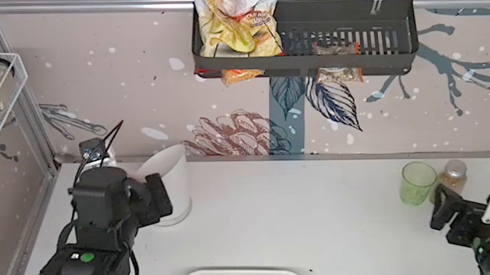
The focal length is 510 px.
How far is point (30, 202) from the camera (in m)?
1.20
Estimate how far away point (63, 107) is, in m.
1.18
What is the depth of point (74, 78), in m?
1.13
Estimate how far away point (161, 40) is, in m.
1.03
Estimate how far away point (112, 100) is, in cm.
115.0
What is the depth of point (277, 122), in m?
1.23
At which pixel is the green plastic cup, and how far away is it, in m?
(418, 178), 1.140 m
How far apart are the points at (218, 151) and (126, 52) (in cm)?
32.2
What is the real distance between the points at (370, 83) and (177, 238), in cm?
55.6
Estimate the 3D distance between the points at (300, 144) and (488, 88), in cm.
45.3
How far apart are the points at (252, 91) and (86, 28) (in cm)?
37.3
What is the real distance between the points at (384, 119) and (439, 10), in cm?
28.1
